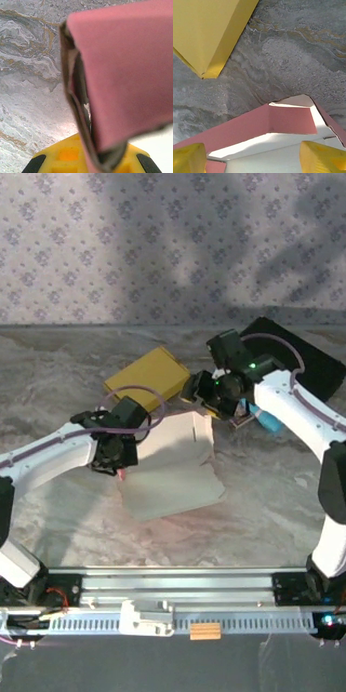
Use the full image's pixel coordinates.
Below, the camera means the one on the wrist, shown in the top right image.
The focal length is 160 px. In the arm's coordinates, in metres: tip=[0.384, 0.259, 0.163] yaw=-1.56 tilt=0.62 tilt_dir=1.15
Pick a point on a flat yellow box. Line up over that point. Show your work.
Flat yellow box: at (207, 26)
Where the gripper would land: (272, 132)
Error right in the picture ≈ -0.141 m
Error up in the picture ≈ 0.098 m
Picture right, in the arm's axes = (cos(yaw), sin(yaw)) = (cos(-1.56), sin(-1.56)) = (0.011, -1.000)
Picture up, in the arm's axes = (-sin(yaw), cos(yaw)) = (1.000, 0.011)
Move = error right × picture right + error up × picture up = -0.141 × (0.011, -1.000) + 0.098 × (1.000, 0.011) = (0.096, 0.142) m
New position = tip + move = (0.384, 0.259) + (0.096, 0.142) = (0.480, 0.401) m
Length of the move = √(0.096² + 0.142²) = 0.171 m
Lined up to begin with (within 0.02 m)? 0.171 ≥ 0.02, so no
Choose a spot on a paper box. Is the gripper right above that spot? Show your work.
Paper box: at (275, 163)
Where the gripper would land: (272, 132)
Error right in the picture ≈ -0.050 m
Error up in the picture ≈ -0.116 m
Picture right, in the arm's axes = (cos(yaw), sin(yaw)) = (cos(-1.56), sin(-1.56)) = (0.011, -1.000)
Picture up, in the arm's axes = (-sin(yaw), cos(yaw)) = (1.000, 0.011)
Move = error right × picture right + error up × picture up = -0.050 × (0.011, -1.000) + (-0.116) × (1.000, 0.011) = (-0.117, 0.049) m
New position = tip + move = (0.384, 0.259) + (-0.117, 0.049) = (0.267, 0.308) m
Length of the move = √((-0.117)² + 0.049²) = 0.127 m
Lined up (within 0.02 m)? 0.127 ≥ 0.02, so no
